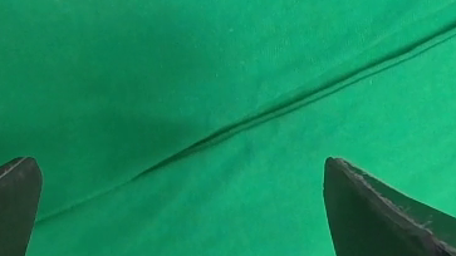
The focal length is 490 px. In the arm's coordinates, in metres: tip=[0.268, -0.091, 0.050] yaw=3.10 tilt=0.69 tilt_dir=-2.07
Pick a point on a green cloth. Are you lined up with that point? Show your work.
Green cloth: at (376, 0)
Going straight down, the gripper lands at: (144, 126)
Offset right in the image: about 0.104 m
Offset up in the image: about 0.045 m
Image right, in the arm's axes = (cos(yaw), sin(yaw)) = (cos(3.10), sin(3.10)) = (-0.999, 0.042)
Image up, in the arm's axes = (-sin(yaw), cos(yaw)) = (-0.042, -0.999)
Move = offset right * image right + offset up * image up = 0.104 * (-0.999, 0.042) + 0.045 * (-0.042, -0.999) = (-0.106, -0.041) m
Target = tip + move = (0.268, -0.091) + (-0.106, -0.041) = (0.162, -0.132) m
Distance to move = sqrt((-0.106)^2 + (-0.041)^2) = 0.114 m
Lined up (within 0.02 m)? 0.114 >= 0.02, so no
